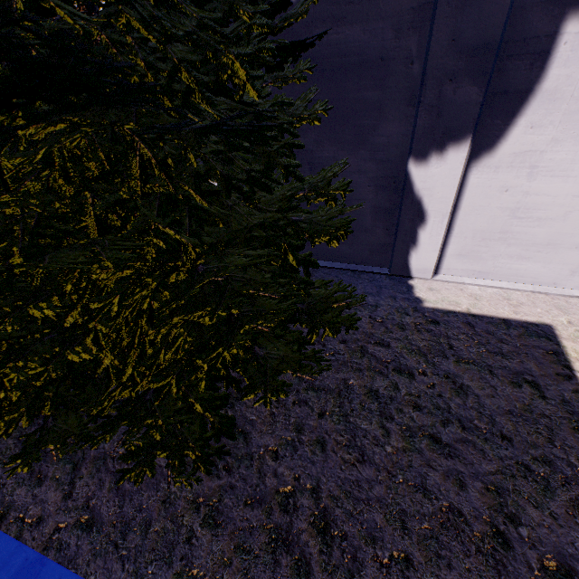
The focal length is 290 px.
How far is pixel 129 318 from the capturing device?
12.1 ft

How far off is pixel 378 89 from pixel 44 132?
4996 millimetres

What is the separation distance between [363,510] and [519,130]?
20.3 ft

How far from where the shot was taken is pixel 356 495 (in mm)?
3607

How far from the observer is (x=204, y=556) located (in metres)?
3.27

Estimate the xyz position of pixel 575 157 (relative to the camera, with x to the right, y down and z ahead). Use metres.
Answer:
(4.72, -2.17, 4.77)

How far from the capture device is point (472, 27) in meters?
4.09

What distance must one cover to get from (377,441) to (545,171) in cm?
534

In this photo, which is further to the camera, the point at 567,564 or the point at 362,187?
the point at 362,187

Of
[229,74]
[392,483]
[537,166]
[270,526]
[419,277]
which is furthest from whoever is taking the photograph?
[419,277]

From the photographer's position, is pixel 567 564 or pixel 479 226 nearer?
pixel 567 564

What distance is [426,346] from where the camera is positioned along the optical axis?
17.4 ft

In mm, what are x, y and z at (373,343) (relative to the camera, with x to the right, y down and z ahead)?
(1574, 1012, 5445)

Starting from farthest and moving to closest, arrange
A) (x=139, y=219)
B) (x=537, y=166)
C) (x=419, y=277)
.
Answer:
(x=419, y=277)
(x=537, y=166)
(x=139, y=219)

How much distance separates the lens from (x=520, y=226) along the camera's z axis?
18.6 feet

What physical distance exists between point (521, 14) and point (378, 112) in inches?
83.1

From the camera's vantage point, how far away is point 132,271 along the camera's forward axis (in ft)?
9.52

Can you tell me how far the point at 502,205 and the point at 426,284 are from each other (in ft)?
6.81

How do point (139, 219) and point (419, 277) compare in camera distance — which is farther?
point (419, 277)

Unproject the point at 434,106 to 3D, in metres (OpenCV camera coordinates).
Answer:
(2.39, -3.02, 4.77)

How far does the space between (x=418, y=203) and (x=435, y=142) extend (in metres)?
1.11

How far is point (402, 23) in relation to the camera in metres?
4.44

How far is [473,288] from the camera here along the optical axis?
644cm
